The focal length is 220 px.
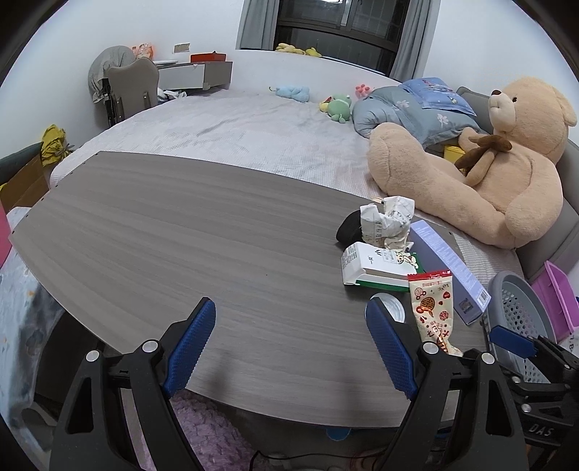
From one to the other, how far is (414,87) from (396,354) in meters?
1.426

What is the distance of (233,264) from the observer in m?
0.211

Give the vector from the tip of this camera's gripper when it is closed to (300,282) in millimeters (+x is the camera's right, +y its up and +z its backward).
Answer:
(9, 2, -79)

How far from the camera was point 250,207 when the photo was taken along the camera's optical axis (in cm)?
27.4

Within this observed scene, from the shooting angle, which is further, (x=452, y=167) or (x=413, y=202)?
(x=452, y=167)

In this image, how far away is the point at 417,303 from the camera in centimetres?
18.3

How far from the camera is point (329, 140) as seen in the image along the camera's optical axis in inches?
31.95

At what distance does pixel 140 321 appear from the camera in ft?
0.490

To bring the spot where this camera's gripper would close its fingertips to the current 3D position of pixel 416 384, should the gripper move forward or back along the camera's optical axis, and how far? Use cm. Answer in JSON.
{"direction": "back", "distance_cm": 7.5}

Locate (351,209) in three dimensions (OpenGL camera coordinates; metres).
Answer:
(0.087, 0.054, -0.309)

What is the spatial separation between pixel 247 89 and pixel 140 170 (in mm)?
1623

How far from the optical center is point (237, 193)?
29.0cm

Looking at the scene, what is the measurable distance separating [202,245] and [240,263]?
48 millimetres

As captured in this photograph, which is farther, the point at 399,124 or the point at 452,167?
the point at 399,124

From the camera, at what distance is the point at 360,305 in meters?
0.200

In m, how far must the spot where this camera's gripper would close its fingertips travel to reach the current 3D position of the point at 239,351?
0.064

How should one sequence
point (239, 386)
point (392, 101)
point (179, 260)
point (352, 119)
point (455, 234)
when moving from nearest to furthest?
1. point (239, 386)
2. point (179, 260)
3. point (455, 234)
4. point (392, 101)
5. point (352, 119)

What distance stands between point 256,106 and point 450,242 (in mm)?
1165

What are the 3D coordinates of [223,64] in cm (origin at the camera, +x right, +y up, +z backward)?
(-50.0, 136.1, -118.1)

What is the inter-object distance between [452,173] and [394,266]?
2.316 ft

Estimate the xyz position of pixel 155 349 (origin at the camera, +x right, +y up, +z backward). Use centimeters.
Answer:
(-5.2, -3.9, -6.7)

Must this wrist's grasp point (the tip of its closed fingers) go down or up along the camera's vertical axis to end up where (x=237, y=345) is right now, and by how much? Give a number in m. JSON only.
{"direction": "down", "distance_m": 0.041}

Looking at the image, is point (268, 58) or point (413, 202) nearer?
point (413, 202)

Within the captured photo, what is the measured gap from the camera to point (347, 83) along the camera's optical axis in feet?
4.279

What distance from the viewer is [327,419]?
126 millimetres

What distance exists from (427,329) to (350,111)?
4.497 feet

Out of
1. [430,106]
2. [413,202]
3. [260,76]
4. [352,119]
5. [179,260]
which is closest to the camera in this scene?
[179,260]
